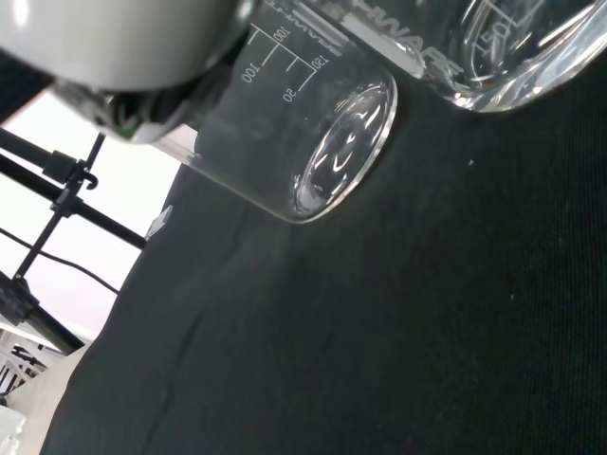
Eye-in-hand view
Looking at this photo, what's the depth of pixel (59, 335) in metres?
About 0.584 meters.
Of pixel (540, 242) and pixel (9, 376), which one is farther from the camera?
Pixel (9, 376).
How much is the distance from pixel (9, 376) to pixel (59, 335) in metres?
About 3.019 meters.
depth of pixel (429, 233)
[metres]
About 0.132 meters.
the depth at pixel (251, 75) in metres?
About 0.215 meters.
At what distance from the camera does pixel (323, 251) appear in metres?
About 0.175 meters.
What is the direct line distance between pixel (540, 242) and pixel (251, 75) in metres?
About 0.142 meters.
